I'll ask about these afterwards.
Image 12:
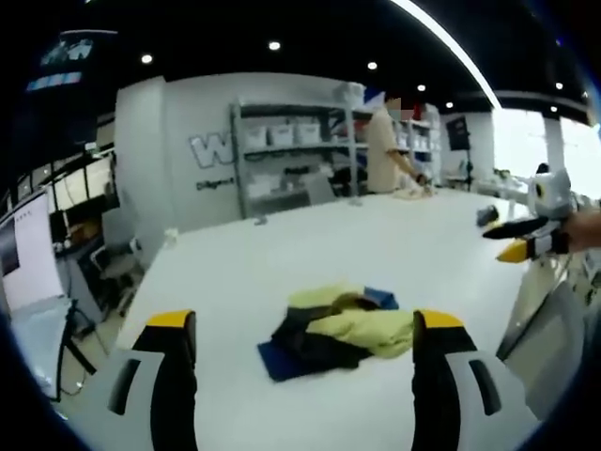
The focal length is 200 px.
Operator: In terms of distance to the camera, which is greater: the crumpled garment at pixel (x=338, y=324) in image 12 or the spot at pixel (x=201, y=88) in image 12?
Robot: The spot at pixel (x=201, y=88) in image 12 is the more distant one.
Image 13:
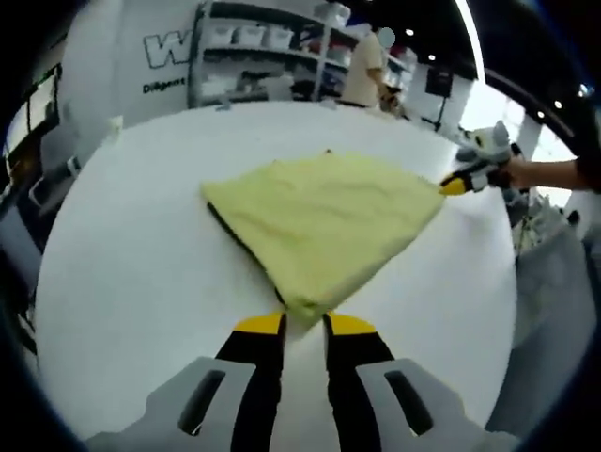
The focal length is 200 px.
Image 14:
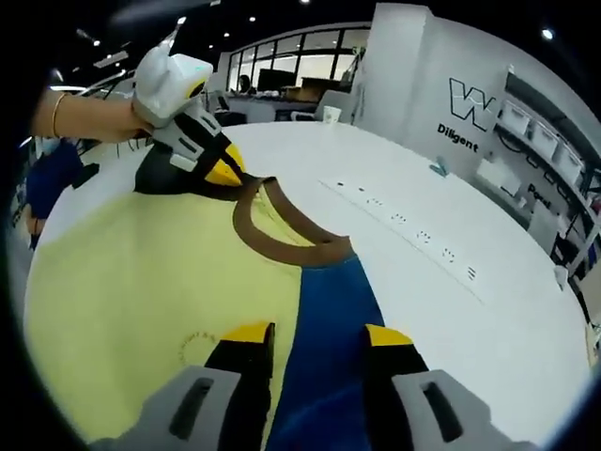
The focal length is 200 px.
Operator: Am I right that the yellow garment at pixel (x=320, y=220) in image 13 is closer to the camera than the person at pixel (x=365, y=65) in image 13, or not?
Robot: Yes
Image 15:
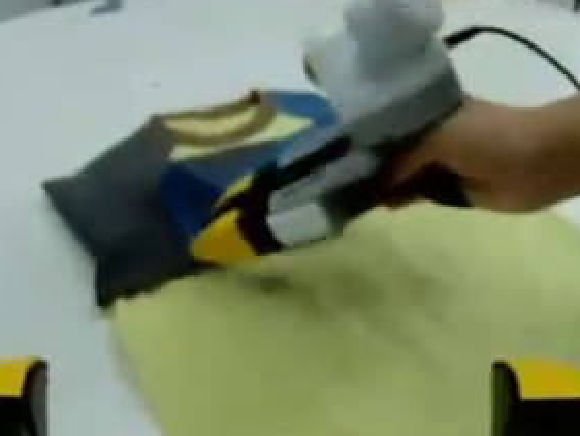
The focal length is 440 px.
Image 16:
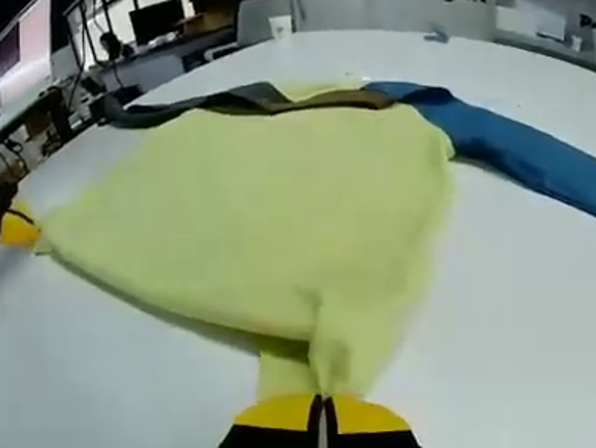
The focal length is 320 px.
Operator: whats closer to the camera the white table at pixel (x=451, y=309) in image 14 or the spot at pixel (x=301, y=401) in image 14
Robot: The spot at pixel (x=301, y=401) in image 14.
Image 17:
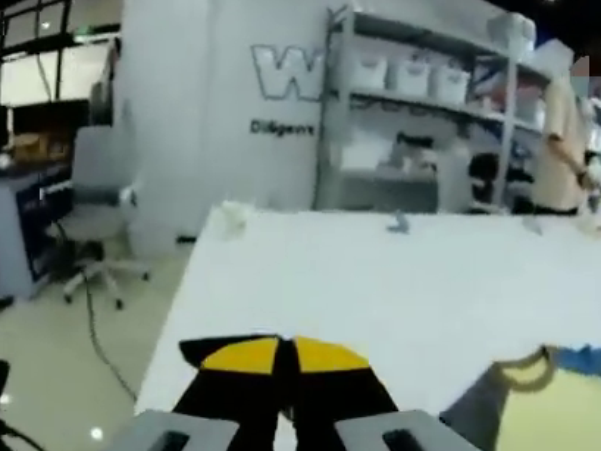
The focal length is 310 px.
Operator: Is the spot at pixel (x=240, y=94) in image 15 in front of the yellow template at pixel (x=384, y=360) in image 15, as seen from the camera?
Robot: No
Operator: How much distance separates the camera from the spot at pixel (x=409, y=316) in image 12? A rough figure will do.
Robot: It's 12 inches away.
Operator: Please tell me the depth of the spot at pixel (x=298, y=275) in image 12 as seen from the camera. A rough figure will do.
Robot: Estimated at 21 inches.
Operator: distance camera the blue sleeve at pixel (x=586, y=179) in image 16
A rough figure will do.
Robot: 8 inches, roughly.
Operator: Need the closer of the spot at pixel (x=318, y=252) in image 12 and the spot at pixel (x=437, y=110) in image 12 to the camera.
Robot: Pretty sure it's the spot at pixel (x=318, y=252) in image 12.
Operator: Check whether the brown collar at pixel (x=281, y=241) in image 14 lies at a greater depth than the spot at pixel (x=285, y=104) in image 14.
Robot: No
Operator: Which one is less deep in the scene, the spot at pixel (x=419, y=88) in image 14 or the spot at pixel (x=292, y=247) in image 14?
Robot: The closer one is the spot at pixel (x=292, y=247) in image 14.
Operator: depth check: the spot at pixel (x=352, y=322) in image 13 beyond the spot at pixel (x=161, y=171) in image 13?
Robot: No
